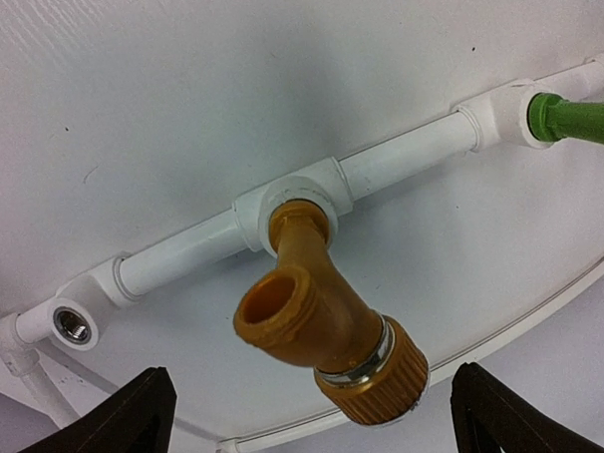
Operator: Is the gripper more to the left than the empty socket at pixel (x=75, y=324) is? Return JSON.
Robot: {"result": false}
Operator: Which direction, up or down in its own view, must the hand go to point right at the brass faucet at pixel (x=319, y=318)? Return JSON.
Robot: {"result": "up"}
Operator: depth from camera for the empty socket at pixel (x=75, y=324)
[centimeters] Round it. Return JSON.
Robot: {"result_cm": 16}
